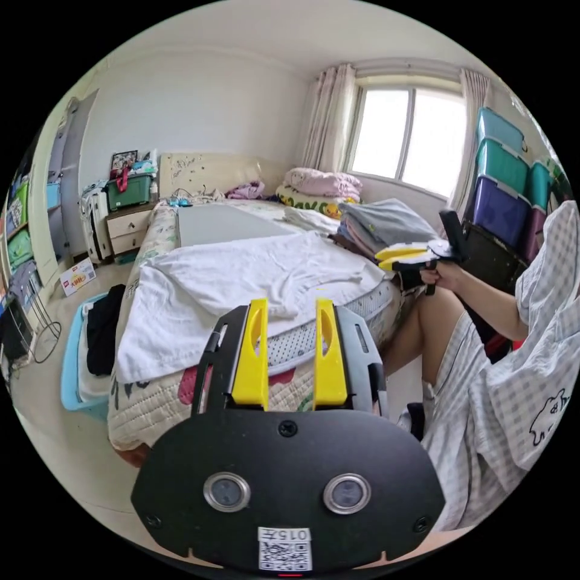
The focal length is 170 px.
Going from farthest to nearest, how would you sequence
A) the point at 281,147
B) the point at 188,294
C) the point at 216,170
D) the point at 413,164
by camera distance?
the point at 281,147 > the point at 216,170 > the point at 413,164 > the point at 188,294

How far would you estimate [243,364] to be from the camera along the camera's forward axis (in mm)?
73

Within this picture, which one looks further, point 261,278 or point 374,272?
point 374,272

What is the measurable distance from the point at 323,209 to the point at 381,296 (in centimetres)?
118.9

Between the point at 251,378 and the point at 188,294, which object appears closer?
the point at 251,378

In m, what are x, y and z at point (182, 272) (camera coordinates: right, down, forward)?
(-0.211, -0.045, 0.286)

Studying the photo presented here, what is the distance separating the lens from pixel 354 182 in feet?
4.306

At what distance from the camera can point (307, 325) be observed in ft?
0.738

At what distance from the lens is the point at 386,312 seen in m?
0.387

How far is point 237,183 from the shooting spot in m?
1.765

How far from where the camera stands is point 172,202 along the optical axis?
112.9cm

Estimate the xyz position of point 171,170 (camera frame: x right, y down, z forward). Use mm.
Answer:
(-1286, -1344, 1233)

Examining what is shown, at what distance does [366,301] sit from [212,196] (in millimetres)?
1731

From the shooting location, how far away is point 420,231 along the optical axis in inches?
16.91

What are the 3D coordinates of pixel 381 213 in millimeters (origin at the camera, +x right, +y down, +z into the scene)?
(324, -295, 519)

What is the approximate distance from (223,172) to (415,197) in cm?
209.2

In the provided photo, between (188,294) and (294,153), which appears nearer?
(188,294)

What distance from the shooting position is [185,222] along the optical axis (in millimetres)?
653

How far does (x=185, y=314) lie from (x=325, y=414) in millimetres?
219

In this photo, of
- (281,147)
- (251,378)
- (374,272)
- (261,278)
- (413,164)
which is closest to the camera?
(251,378)

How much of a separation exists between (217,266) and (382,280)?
1.230 feet

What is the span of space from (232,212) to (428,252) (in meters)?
1.008

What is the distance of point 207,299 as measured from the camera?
0.755ft
